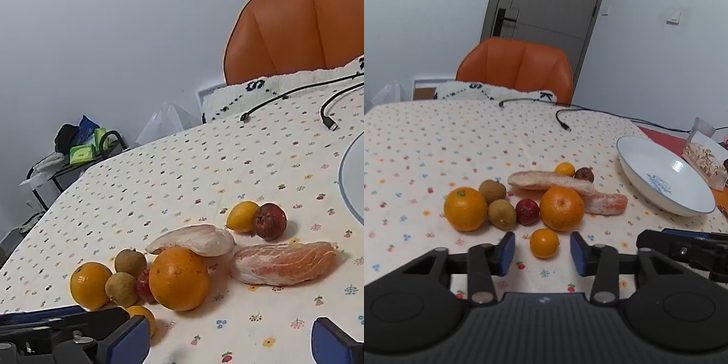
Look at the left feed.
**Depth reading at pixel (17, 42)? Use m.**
1.96 m

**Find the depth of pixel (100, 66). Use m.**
1.92 m

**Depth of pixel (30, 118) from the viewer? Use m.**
2.21 m

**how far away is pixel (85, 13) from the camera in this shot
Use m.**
1.78 m

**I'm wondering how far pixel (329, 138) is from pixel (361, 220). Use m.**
0.21 m

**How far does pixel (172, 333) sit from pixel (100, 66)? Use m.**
1.88 m

